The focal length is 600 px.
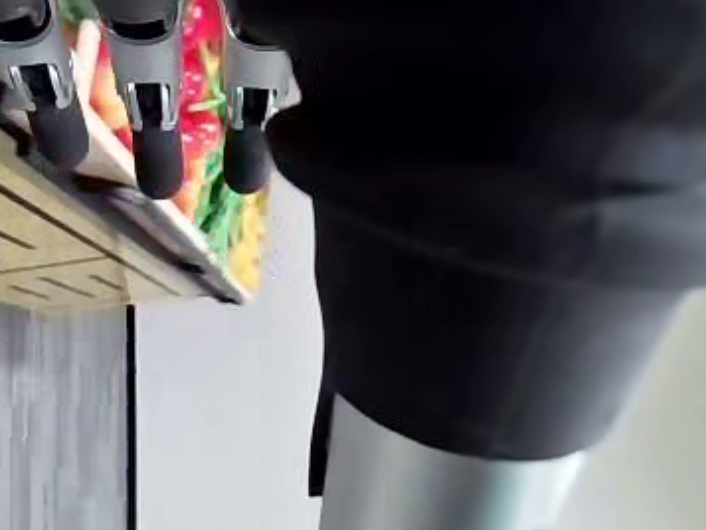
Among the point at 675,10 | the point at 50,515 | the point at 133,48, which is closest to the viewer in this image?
the point at 675,10

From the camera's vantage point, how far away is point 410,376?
69mm

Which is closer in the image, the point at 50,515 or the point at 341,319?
the point at 341,319

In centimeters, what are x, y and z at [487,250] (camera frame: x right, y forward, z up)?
(1.2, 5.9, 0.1)

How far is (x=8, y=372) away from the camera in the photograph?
1.248m

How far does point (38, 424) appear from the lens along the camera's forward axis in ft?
4.480

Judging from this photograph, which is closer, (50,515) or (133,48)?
(133,48)

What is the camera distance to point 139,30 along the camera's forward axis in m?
0.112

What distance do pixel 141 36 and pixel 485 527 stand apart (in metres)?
0.105

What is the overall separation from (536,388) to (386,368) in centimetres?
1.6

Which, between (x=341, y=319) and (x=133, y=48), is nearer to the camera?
(x=341, y=319)

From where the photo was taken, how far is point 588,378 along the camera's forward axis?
0.220 feet

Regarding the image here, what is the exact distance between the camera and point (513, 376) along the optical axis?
66 mm

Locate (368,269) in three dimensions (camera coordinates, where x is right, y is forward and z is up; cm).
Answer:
(0.1, 6.5, -0.1)

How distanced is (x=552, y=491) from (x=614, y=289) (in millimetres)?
32

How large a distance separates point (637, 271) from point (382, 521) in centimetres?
4.8

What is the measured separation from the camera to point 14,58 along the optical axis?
0.112 meters

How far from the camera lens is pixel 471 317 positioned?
0.209ft

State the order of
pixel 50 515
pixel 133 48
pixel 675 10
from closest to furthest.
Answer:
pixel 675 10, pixel 133 48, pixel 50 515

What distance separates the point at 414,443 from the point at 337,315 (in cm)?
1.9

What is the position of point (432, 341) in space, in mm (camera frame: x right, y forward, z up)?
(8, 65, -8)

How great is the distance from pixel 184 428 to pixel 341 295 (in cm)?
239.2

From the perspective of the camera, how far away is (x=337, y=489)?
89 millimetres
